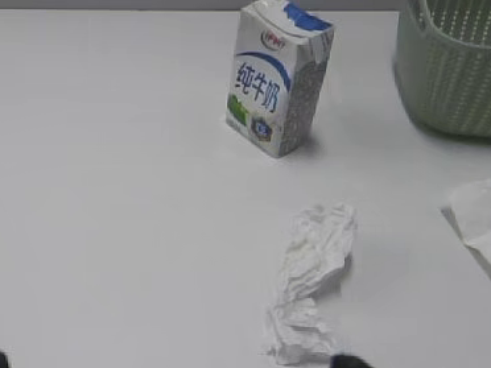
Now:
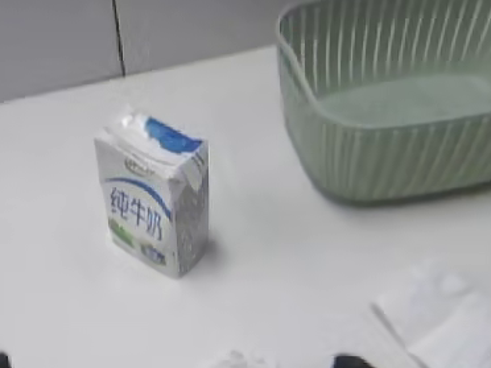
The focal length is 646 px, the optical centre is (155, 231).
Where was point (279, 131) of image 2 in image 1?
[387, 73]
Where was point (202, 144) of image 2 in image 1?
[331, 27]
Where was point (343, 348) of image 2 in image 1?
[410, 230]
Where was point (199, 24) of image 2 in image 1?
out of view
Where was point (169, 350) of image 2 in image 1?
[260, 201]
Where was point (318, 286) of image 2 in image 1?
[397, 185]
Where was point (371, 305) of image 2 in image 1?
[442, 209]
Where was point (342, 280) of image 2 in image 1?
[419, 184]
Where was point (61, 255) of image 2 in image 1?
[181, 122]
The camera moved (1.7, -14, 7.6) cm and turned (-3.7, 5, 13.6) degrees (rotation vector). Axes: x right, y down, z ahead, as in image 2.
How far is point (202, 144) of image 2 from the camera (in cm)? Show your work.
Same point in image 1: (331, 27)
Lens distortion: small
Corrected for the turn = (331, 27) rotated by (3.7, -5, -13.6) degrees = (218, -45)
Shift in y = -45 - 144 = -189 px
Pixels from centre = -45 - 231 = -276 px
Depth = (focal length * move down - pixels from centre * move ahead) / shift = (646 * (-14) - (-276) * 7.6) / (-189) = (-9044 - (-2097.6)) / (-189) = -6946.4 / (-189) = 36.8 cm
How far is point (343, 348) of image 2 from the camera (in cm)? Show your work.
Same point in image 1: (410, 230)
Lens distortion: small
Corrected for the turn = (410, 230) rotated by (3.7, -5, -13.6) degrees = (336, 137)
Shift in y = 137 - 348 = -211 px
Pixels from centre = 137 - 231 = -94 px
Depth = (focal length * move down - pixels from centre * move ahead) / shift = (646 * (-14) - (-94) * 7.6) / (-211) = (-9044 - (-714.4)) / (-211) = -8329.6 / (-211) = 39.5 cm
